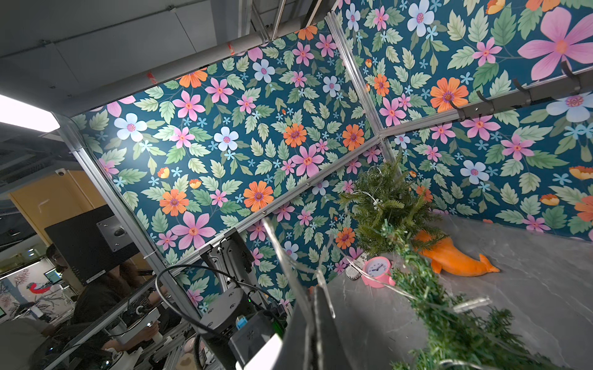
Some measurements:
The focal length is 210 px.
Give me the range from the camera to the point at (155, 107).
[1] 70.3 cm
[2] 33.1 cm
1
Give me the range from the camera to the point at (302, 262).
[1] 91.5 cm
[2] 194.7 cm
1
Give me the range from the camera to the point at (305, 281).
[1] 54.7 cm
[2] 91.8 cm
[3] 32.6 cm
2
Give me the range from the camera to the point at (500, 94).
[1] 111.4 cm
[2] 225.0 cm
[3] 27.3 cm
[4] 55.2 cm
4
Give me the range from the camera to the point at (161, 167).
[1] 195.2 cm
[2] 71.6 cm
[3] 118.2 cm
2
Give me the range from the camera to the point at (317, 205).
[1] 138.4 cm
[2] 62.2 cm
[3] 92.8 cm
3
